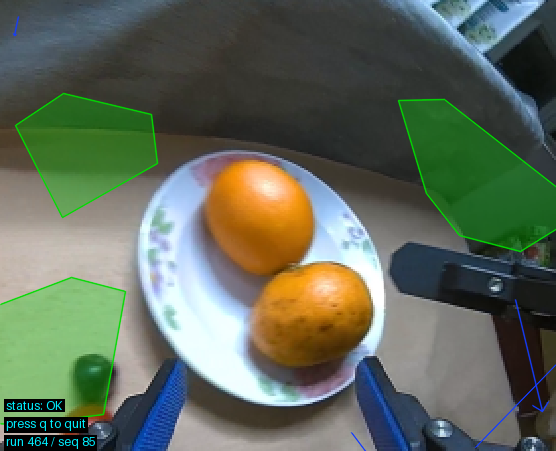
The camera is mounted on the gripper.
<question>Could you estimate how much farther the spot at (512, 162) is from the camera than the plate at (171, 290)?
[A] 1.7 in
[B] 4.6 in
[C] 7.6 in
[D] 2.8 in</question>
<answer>C</answer>
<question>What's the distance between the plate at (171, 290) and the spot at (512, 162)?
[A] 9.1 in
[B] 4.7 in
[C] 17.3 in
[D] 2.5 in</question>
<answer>C</answer>
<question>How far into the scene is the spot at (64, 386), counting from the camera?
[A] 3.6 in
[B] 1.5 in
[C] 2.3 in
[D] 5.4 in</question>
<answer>D</answer>
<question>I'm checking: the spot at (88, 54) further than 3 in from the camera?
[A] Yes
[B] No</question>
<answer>A</answer>
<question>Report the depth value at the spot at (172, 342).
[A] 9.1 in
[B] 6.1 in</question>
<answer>B</answer>
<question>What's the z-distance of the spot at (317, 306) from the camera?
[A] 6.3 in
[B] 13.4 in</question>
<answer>A</answer>
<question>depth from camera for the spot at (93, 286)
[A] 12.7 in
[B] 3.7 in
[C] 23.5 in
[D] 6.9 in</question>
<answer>D</answer>
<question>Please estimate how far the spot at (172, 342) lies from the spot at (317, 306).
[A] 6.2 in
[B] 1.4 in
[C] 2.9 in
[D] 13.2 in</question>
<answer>C</answer>
